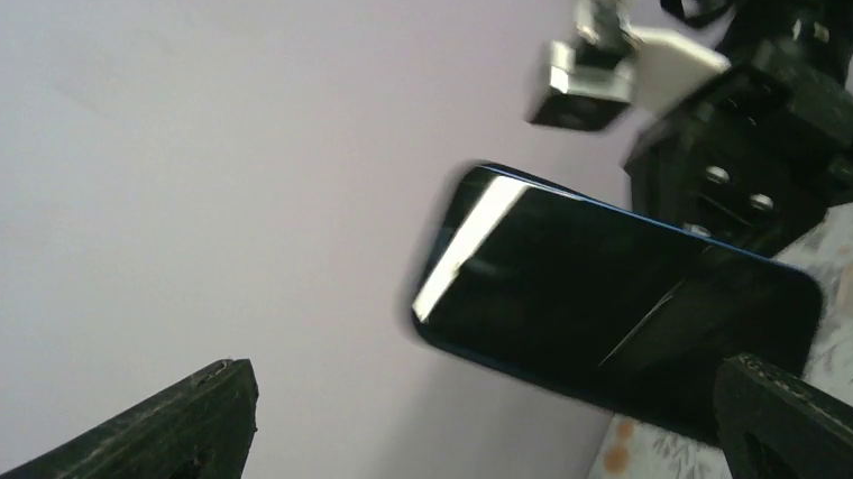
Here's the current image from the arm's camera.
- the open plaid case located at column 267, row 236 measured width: not found
- depth to the phone located at column 615, row 312: 0.183m
